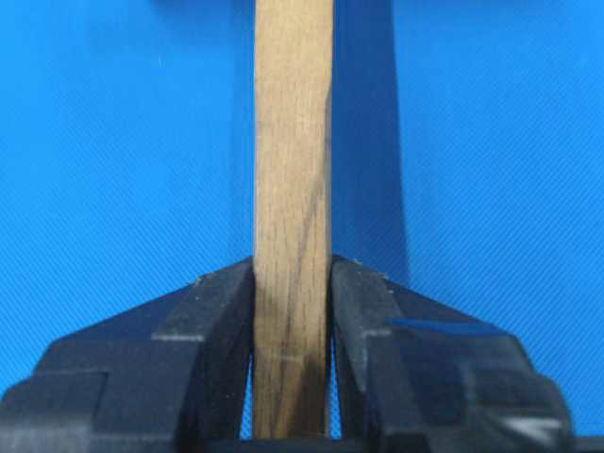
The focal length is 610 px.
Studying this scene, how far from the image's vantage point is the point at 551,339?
18.6cm

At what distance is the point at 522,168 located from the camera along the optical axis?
0.195m

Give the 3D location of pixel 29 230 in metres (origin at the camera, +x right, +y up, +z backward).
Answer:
(-0.089, 0.002, -0.203)

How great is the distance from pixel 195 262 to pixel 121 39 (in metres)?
0.084

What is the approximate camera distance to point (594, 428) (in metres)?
0.174

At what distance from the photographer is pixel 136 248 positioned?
198 mm

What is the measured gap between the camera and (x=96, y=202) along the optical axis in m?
0.202

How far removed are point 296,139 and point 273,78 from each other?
1.5 centimetres

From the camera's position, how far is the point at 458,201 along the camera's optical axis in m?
0.194

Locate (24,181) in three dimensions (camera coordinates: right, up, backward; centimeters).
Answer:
(-9.2, 1.8, -20.7)

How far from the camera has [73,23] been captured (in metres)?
0.216

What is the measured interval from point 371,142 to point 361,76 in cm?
2.3

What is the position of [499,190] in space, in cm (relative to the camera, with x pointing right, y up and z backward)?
(6.4, 1.4, -19.6)

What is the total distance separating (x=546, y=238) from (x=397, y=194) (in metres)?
0.049

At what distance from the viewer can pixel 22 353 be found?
0.195m

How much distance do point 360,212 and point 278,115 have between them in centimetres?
6.1

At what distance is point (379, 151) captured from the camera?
197 millimetres

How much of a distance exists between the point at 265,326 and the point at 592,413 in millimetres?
104
